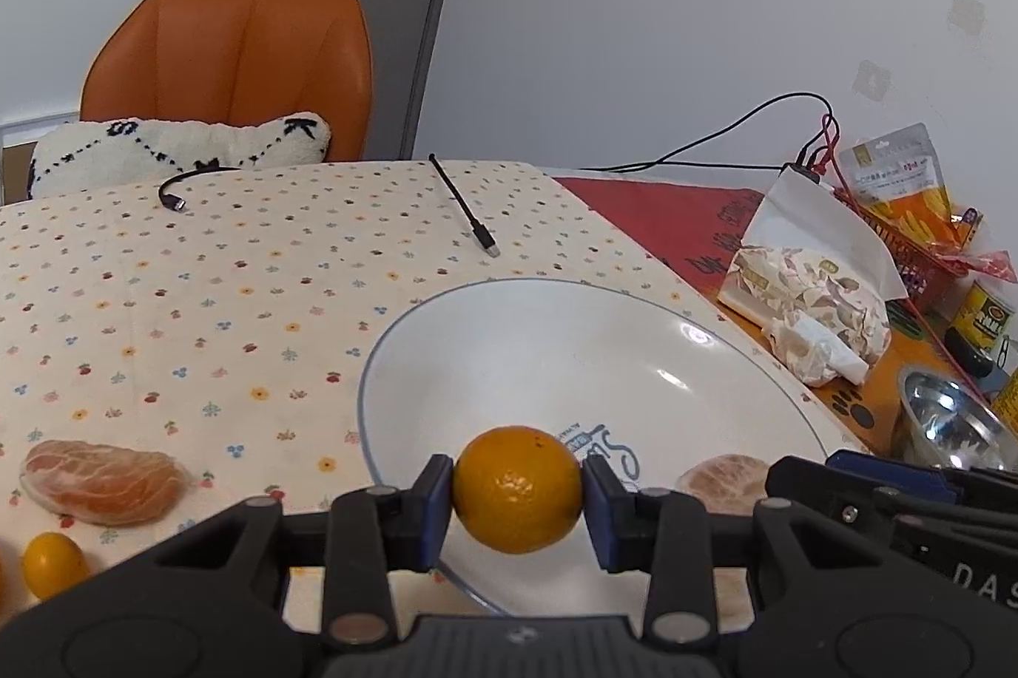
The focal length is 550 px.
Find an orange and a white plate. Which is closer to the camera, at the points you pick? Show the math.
Orange: pixel (516, 482), depth ≈ 13.3 cm
White plate: pixel (598, 368), depth ≈ 28.3 cm
Compare the depths: 13.3 < 28.3
Closer: orange
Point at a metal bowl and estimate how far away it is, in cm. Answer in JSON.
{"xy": [943, 429], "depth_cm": 30.0}
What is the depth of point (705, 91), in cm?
89.2
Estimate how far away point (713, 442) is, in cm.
25.8
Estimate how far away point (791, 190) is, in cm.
35.4
